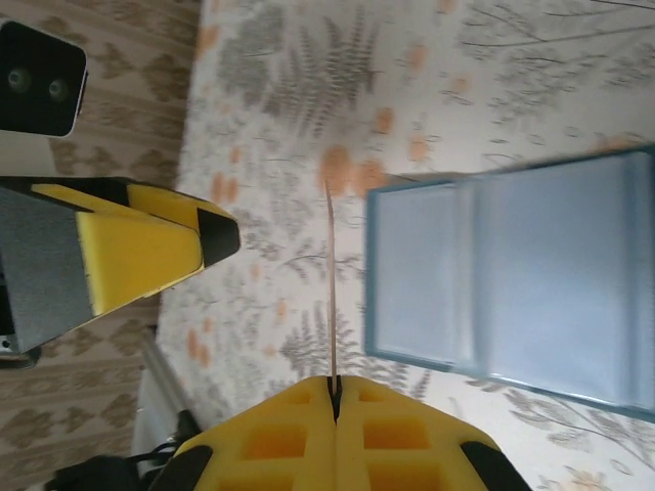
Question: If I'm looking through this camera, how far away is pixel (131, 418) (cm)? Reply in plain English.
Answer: The z-distance from the camera to pixel (131, 418) is 71.1 centimetres.

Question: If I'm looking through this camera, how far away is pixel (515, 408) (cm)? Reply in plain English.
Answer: The z-distance from the camera to pixel (515, 408) is 18.9 centimetres.

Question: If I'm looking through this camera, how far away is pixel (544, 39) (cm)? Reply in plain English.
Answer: The z-distance from the camera to pixel (544, 39) is 18.5 centimetres.

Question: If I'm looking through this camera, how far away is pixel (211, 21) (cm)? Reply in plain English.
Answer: The z-distance from the camera to pixel (211, 21) is 51.2 centimetres.

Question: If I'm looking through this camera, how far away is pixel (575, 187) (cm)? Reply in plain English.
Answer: The z-distance from the camera to pixel (575, 187) is 16.5 centimetres.

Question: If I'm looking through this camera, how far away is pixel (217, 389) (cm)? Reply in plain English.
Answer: The z-distance from the camera to pixel (217, 389) is 44.8 centimetres.

